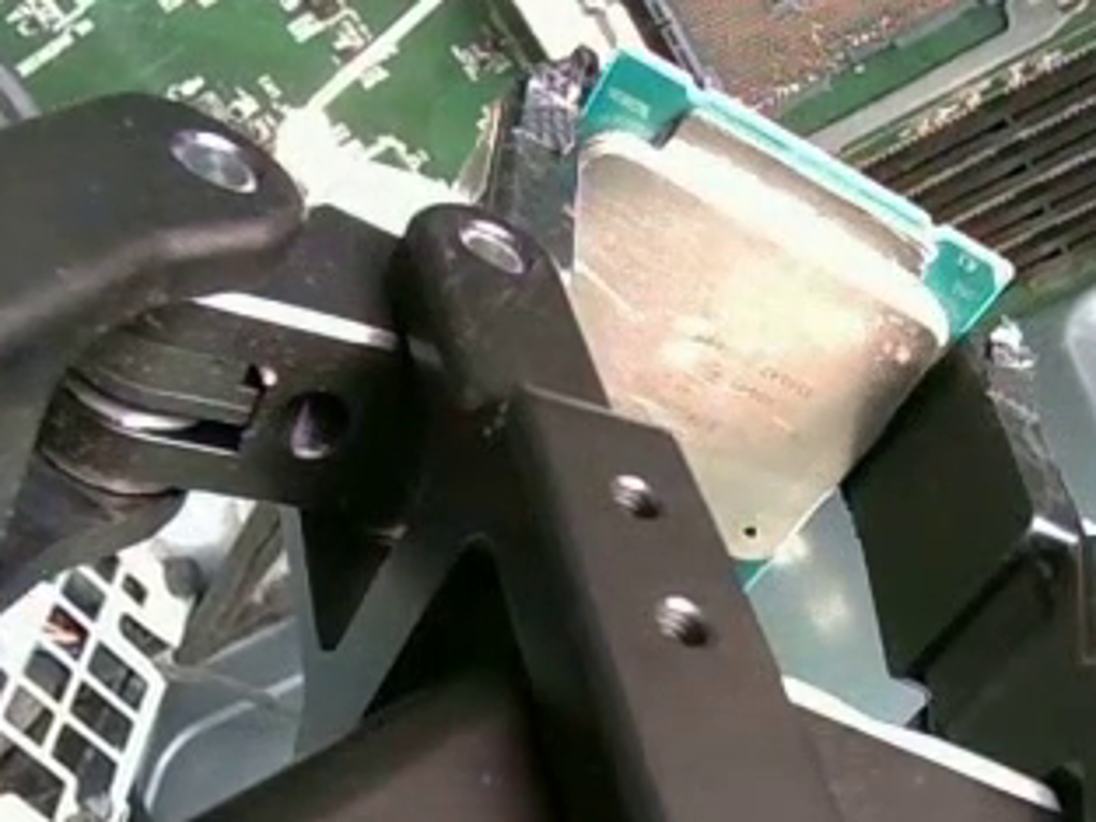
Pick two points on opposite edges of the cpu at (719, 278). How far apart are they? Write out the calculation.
True size ~ 3.6 cm
Opposite edges: (577, 155), (884, 421)
Size in pixels = sqrt((884 - 577)**2 + (421 - 155)**2) = 406 px
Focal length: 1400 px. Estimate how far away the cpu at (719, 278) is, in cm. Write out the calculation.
Depth = focal length * true size / size in pixels = 1400 * 3.6 / 406 = 12.4 cm
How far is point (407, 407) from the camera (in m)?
0.098
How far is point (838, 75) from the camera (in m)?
0.255
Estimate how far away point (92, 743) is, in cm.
31.2
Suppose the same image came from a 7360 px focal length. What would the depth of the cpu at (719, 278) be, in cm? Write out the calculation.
Depth = focal length * true size / size in pixels = 7360 * 3.6 / 406 = 65.3 cm
